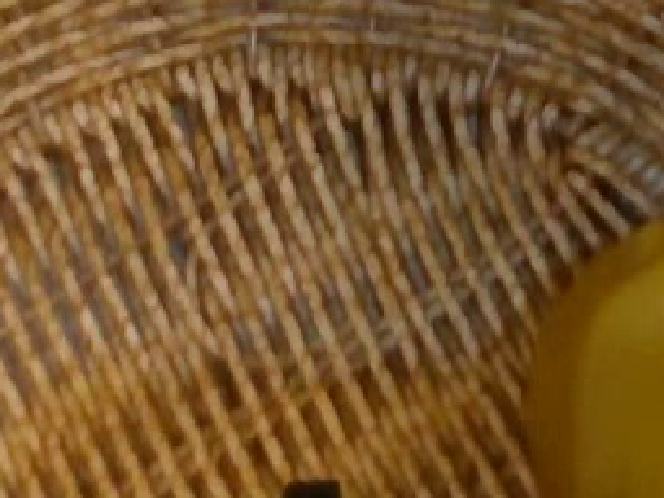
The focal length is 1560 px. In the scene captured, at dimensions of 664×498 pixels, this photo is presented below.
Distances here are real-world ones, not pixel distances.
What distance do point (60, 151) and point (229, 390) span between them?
5.0cm

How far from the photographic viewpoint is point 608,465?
0.205m

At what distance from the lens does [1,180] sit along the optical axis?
265mm

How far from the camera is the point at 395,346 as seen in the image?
25.2cm

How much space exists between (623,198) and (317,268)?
0.051 meters

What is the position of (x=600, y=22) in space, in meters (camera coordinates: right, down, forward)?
(0.042, -0.035, 0.243)

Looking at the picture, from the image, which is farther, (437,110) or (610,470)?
(437,110)

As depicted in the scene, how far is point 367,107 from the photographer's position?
0.861 feet

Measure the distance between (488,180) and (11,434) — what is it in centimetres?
8.8

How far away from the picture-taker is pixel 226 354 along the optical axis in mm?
255

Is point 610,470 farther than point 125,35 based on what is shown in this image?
No

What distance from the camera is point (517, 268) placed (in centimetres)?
25.3

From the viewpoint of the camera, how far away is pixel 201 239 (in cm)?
26.1

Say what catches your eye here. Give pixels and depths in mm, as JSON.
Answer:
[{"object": "basket", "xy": [211, 151], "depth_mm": 264}]

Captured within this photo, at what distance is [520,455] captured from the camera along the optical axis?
0.245 metres

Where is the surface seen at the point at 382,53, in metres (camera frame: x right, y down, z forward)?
(0.008, -0.033, 0.261)

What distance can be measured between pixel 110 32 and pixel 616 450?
113mm
